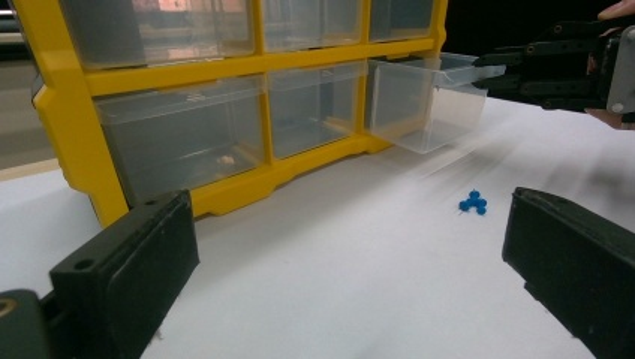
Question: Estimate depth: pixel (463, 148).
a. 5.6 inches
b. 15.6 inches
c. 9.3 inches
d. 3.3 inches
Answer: b

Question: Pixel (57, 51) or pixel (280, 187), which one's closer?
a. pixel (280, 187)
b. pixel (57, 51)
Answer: b

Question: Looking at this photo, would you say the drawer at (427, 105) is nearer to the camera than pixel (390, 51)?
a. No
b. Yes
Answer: b

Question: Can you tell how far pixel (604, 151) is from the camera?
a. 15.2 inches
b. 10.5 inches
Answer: a

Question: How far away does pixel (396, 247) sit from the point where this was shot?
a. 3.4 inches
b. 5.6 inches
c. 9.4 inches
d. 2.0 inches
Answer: c

